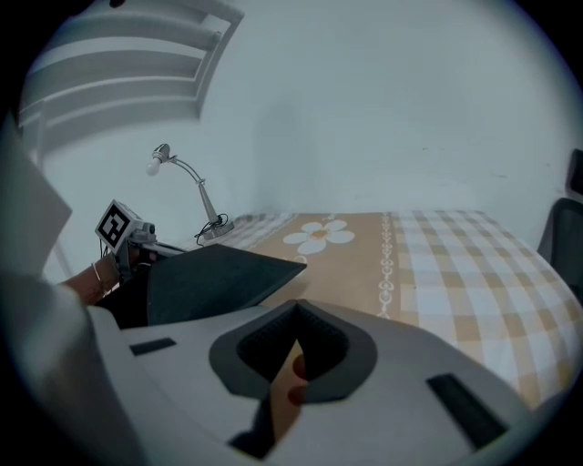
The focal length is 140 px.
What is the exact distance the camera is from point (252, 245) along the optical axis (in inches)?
14.69

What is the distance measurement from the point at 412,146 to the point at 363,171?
0.162 meters

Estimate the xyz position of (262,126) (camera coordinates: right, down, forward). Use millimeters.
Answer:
(-130, -421, 461)

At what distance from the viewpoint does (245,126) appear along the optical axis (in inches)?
19.58

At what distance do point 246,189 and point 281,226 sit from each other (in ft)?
1.085

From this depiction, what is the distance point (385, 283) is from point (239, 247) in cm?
36.4

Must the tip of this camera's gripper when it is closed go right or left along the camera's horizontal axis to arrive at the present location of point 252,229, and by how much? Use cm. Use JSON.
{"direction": "left", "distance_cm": 15.4}

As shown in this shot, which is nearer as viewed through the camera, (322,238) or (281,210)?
(322,238)

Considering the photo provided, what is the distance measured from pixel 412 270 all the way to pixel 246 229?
20.44 inches

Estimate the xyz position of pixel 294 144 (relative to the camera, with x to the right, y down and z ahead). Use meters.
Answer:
(-0.003, -0.309, 0.437)

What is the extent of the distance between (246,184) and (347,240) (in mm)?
560

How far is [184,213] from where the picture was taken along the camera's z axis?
0.644 meters

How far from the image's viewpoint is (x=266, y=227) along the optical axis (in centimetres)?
48.4

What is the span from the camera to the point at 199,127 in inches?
25.13

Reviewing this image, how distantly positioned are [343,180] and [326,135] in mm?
156

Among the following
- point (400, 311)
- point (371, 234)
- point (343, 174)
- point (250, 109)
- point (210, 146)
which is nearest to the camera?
point (400, 311)

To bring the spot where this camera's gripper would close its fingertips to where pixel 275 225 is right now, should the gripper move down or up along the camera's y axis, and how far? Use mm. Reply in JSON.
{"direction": "up", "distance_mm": 75}

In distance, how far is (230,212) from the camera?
0.801 meters

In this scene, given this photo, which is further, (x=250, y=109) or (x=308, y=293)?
(x=250, y=109)

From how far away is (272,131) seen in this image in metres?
0.452

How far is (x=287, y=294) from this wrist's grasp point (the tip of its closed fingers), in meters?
0.085

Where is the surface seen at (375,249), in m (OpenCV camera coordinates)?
(0.145, 0.033, 0.227)

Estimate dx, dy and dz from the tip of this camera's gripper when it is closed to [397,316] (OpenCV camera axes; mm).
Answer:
(115, 37, 4)

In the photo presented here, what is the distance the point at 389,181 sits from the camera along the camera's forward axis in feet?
1.126

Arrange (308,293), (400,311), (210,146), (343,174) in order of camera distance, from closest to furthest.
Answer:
(400,311), (308,293), (343,174), (210,146)

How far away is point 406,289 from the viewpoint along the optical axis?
13.5 centimetres

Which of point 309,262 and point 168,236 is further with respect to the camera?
point 168,236
